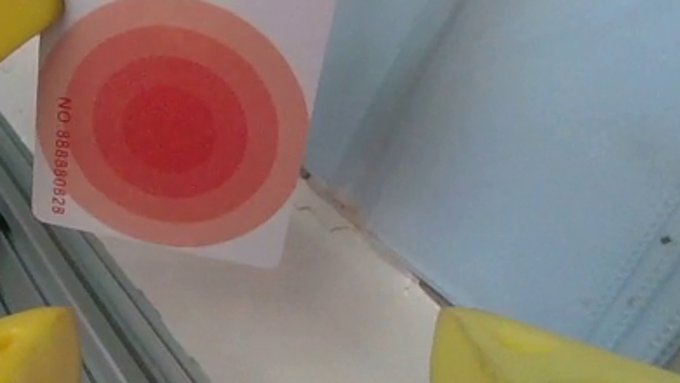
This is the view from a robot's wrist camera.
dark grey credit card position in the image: not in this picture
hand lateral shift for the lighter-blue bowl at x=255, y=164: not found
